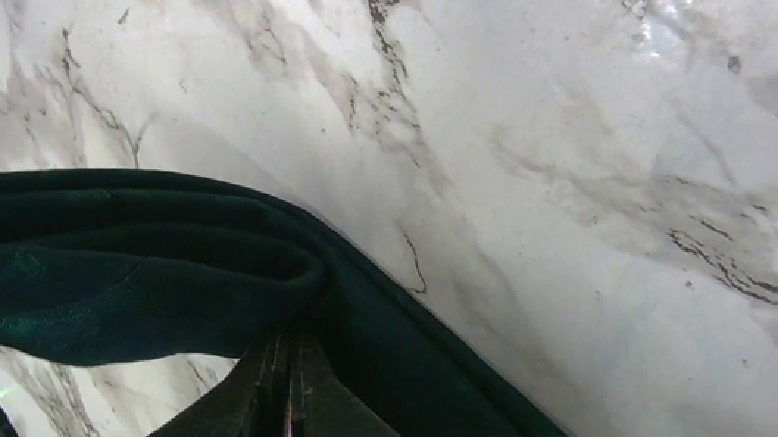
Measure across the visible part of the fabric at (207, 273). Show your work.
Real size ≈ 4.2 cm
Endpoints: (190, 351), (227, 184)
Size in pixels = √((227 - 190)² + (351 - 184)²) = 171 px
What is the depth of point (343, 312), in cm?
14.0
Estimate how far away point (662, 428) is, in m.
0.107
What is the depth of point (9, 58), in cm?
23.1
